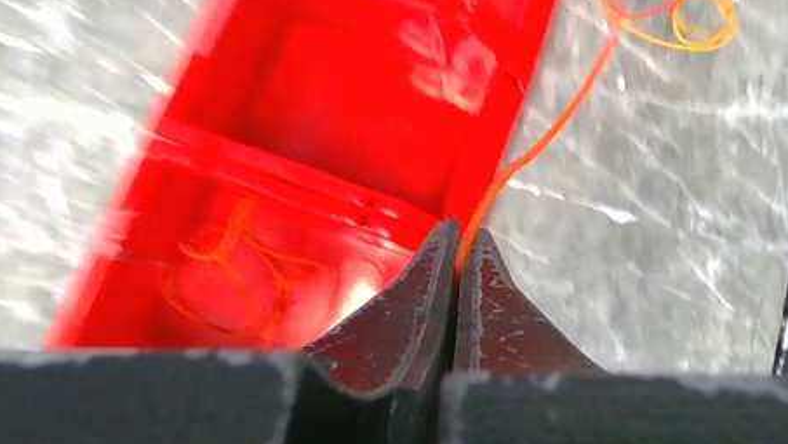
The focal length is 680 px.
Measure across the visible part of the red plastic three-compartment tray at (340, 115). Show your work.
Actual span ≈ 17.9 cm
Edges: (190, 42), (487, 183)
Span in pixels = √((487 − 190)² + (183 − 42)²) = 329 px
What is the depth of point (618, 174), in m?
0.44
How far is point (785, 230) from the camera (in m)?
0.44
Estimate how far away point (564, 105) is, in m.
0.45
